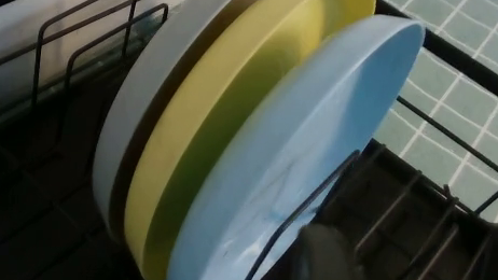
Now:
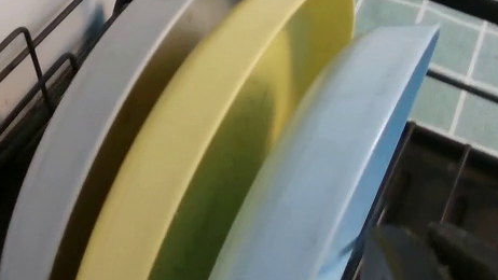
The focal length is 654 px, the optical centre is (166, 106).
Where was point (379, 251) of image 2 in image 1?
on the gripper
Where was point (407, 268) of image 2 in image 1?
on the gripper
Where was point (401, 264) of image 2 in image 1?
on the gripper
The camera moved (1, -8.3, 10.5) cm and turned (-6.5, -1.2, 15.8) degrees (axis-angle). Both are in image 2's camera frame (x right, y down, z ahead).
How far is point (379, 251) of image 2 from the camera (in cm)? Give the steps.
Match in image 1: it moves with the camera, so can't triangulate
Depth ≈ 10.4 cm
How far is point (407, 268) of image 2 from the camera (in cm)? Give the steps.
Match in image 1: it moves with the camera, so can't triangulate
Depth ≈ 9.5 cm
